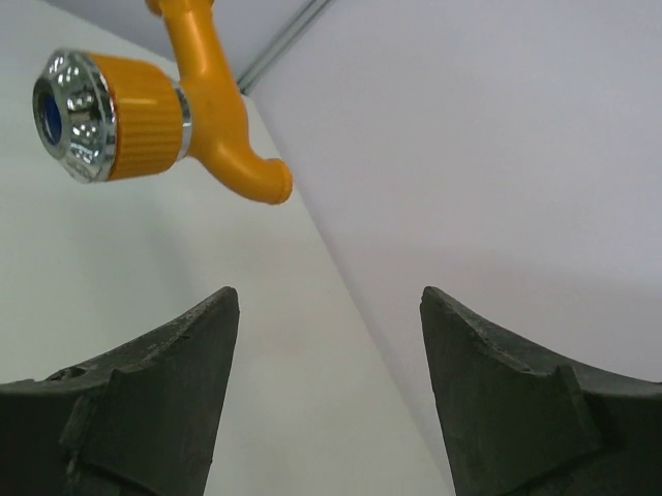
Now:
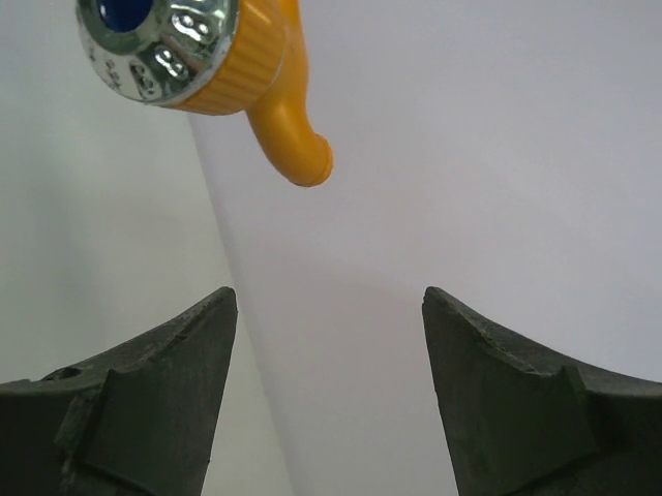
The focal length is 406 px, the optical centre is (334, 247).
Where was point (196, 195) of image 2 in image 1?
[294, 213]
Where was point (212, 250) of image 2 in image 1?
[318, 259]
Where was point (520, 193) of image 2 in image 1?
[633, 117]
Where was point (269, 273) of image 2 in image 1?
[376, 269]
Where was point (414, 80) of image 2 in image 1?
[476, 37]
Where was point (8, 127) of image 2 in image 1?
[132, 193]
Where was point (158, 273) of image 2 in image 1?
[271, 287]
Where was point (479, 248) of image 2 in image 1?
[595, 192]
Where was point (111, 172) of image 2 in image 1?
[215, 209]
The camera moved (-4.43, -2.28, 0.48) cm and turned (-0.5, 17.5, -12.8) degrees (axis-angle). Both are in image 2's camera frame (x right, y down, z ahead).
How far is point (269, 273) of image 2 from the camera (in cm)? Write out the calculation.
Match in image 1: (376, 269)
Lens distortion: small
With the camera's turn undone = (376, 269) rotated by (0.5, -17.5, 12.8) degrees = (246, 261)
Shift in x = 246 - 269 = -23 px
Pixels from centre = 246 - 334 = -88 px
Depth = (focal length * move right - pixels from centre * move ahead) / shift = (406 * (-4.43) - (-88) * 0.48) / (-23) = (-1798.58 - (-42.24)) / (-23) = -1756.34 / (-23) = 76.4 cm
